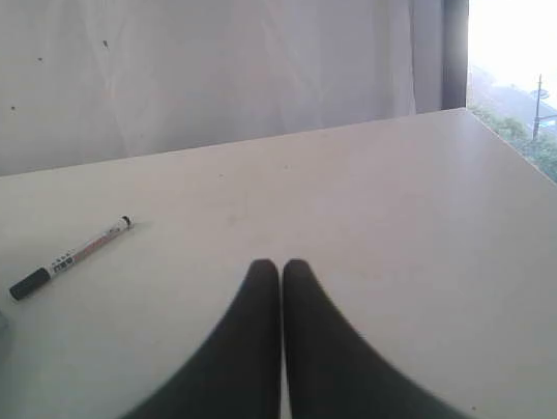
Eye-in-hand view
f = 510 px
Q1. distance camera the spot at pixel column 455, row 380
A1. 33.9cm

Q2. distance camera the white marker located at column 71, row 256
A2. 51.4cm

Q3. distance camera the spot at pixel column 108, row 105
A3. 72.4cm

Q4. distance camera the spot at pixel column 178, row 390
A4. 7.2cm

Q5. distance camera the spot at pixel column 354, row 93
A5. 74.7cm

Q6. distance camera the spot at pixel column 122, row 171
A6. 70.5cm

